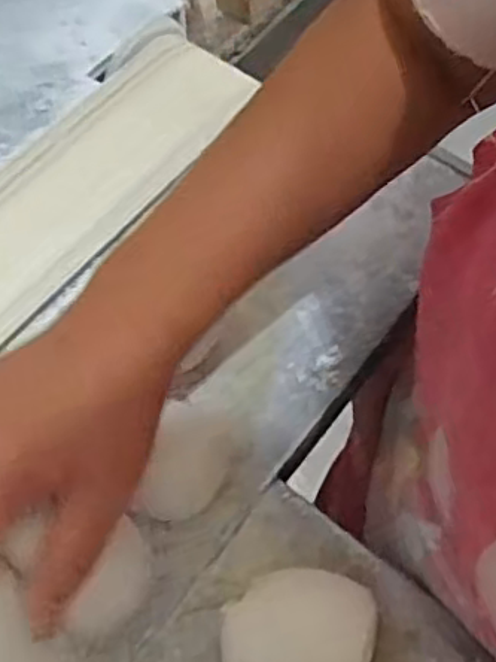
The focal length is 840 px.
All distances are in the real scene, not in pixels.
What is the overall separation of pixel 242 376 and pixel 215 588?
107 millimetres

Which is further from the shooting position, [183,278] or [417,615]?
[417,615]

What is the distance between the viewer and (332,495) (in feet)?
1.77

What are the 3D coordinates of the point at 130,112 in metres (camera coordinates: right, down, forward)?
(-0.074, -0.139, 0.524)

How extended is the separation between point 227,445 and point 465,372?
0.530 feet

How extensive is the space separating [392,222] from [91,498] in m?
0.26

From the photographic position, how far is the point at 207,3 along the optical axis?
1.997 ft

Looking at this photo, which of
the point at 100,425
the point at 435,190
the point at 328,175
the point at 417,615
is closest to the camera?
the point at 100,425

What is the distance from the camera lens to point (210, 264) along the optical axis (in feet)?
1.11

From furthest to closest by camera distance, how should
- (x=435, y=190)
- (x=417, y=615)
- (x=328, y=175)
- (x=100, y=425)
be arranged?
(x=435, y=190)
(x=417, y=615)
(x=328, y=175)
(x=100, y=425)

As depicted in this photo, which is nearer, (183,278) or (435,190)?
(183,278)

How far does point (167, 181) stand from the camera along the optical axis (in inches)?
19.71

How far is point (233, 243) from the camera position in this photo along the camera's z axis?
1.124 ft

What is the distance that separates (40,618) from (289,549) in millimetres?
132

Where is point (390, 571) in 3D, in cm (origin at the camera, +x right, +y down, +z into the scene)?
(7.1, 11.7, 42.0)

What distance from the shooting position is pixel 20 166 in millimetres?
504

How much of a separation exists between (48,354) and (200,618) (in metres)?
0.16

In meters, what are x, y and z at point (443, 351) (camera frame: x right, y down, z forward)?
(0.076, 0.007, 0.326)

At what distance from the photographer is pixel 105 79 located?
0.56 m

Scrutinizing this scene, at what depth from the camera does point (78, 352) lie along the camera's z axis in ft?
1.05

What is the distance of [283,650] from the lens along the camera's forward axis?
0.36 metres

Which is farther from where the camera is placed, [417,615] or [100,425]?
[417,615]

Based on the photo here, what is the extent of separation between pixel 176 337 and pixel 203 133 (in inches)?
8.81
